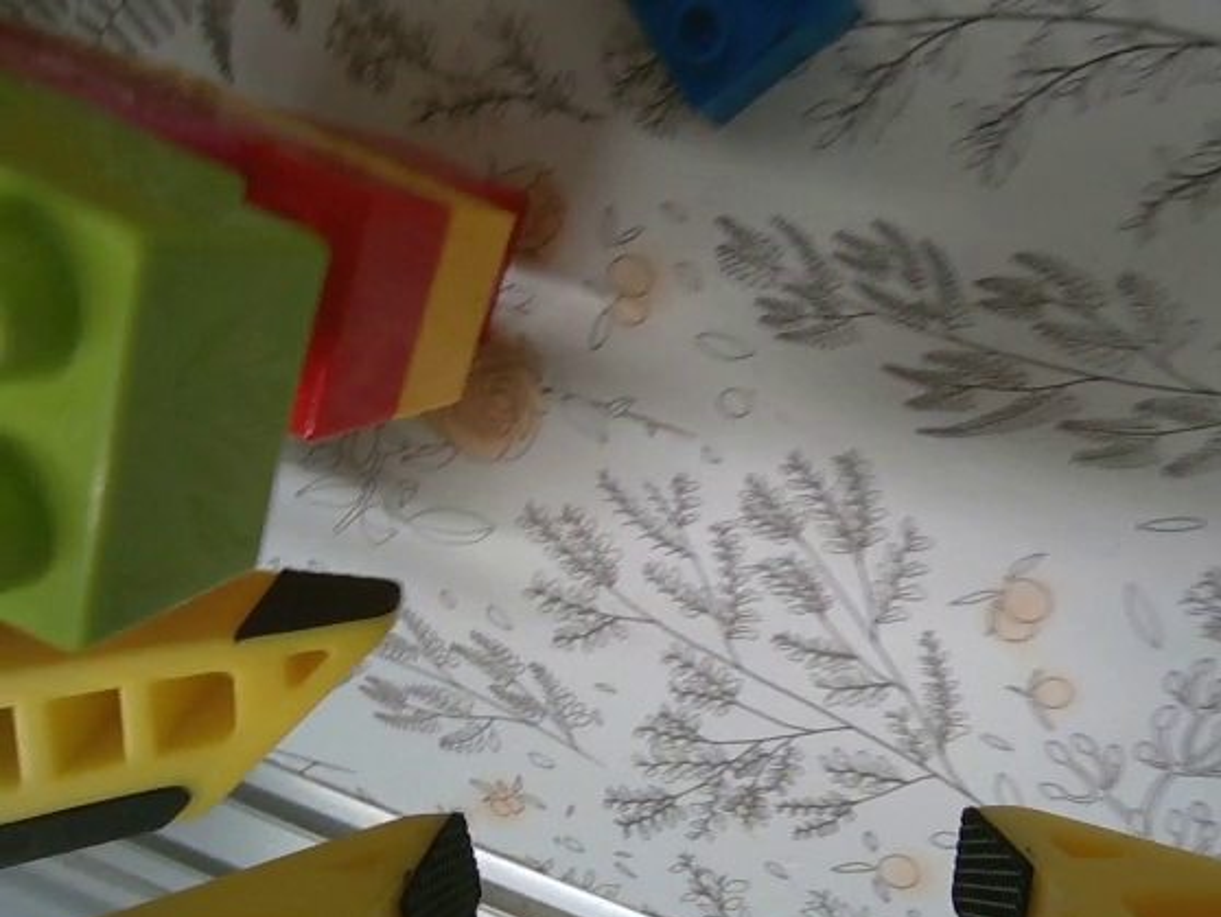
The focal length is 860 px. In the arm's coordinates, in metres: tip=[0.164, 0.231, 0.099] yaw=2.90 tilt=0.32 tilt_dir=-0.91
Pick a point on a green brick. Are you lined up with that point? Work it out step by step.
Green brick: pixel (158, 300)
Spot straight below the gripper: (818, 595)
Offset right in the image ≈ -0.028 m
Offset up in the image ≈ 0.059 m
Image right, in the arm's axes = (cos(yaw), sin(yaw)) = (cos(2.90), sin(2.90)) = (-0.971, 0.239)
Image up, in the arm's axes = (-sin(yaw), cos(yaw)) = (-0.239, -0.971)
Move = offset right * image right + offset up * image up = -0.028 * (-0.971, 0.239) + 0.059 * (-0.239, -0.971) = (0.013, -0.064) m
Target = tip + move = (0.164, 0.231) + (0.013, -0.064) = (0.177, 0.167) m
Length of the move = sqrt(0.013^2 + (-0.064)^2) = 0.065 m
Lined up (within 0.02 m)? 0.065 >= 0.02, so no
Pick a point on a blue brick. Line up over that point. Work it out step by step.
Blue brick: pixel (727, 49)
Spot straight below the gripper: (818, 595)
Offset right in the image ≈ -0.012 m
Offset up in the image ≈ 0.098 m
Image right, in the arm's axes = (cos(yaw), sin(yaw)) = (cos(2.90), sin(2.90)) = (-0.971, 0.239)
Image up, in the arm's axes = (-sin(yaw), cos(yaw)) = (-0.239, -0.971)
Move = offset right * image right + offset up * image up = -0.012 * (-0.971, 0.239) + 0.098 * (-0.239, -0.971) = (-0.012, -0.098) m
Target = tip + move = (0.164, 0.231) + (-0.012, -0.098) = (0.152, 0.133) m
Length of the move = sqrt((-0.012)^2 + (-0.098)^2) = 0.099 m
Lined up before the move (within 0.02 m)? 0.099 >= 0.02, so no
